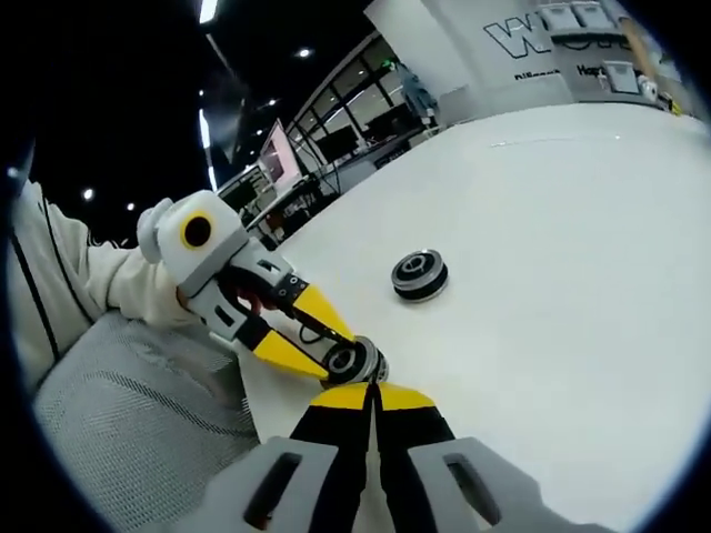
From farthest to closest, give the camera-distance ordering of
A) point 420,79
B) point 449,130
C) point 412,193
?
point 420,79 > point 449,130 > point 412,193

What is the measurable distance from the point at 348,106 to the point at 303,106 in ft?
3.563

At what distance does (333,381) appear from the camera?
12.3 cm

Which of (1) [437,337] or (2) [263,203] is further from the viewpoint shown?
(2) [263,203]

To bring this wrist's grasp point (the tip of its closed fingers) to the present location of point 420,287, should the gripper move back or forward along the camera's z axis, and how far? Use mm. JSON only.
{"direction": "forward", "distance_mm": 33}

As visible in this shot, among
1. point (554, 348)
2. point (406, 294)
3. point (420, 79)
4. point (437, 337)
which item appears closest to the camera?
point (554, 348)

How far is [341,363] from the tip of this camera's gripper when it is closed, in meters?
0.022

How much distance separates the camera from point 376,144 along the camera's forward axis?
7.631ft

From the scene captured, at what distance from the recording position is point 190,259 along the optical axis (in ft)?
0.454

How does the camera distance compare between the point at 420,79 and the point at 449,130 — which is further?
the point at 420,79

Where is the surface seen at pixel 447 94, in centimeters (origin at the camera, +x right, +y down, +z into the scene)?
(78.8, -176.6, 174.3)

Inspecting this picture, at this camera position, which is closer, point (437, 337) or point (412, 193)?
point (437, 337)

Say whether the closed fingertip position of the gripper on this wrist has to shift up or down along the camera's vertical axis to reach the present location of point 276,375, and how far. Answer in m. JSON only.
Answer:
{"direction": "down", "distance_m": 0.031}

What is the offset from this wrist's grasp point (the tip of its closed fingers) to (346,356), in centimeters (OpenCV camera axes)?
(-1.7, -1.1, 0.9)

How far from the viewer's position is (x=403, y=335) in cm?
15.1

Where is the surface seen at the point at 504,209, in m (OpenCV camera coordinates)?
(0.136, -0.063, 0.199)

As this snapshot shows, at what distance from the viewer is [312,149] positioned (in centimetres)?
469.0

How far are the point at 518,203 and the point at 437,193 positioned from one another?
143 millimetres

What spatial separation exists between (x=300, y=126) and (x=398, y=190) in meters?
5.494

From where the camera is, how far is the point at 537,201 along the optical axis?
0.178 m

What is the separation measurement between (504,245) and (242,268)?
208mm

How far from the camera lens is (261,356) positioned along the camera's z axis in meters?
0.126

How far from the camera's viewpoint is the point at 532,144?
0.966ft

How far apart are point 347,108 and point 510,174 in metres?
4.487

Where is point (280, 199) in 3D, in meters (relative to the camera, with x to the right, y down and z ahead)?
(-0.282, -0.237, 0.697)

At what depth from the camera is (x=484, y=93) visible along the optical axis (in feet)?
5.103

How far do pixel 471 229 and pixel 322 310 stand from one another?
0.505ft
